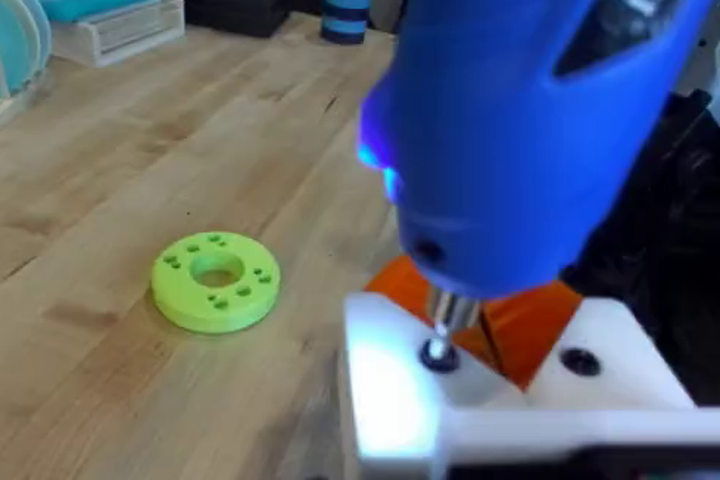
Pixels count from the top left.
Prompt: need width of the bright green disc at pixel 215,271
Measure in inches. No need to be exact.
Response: 3 in

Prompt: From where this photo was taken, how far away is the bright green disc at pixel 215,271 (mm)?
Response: 398 mm

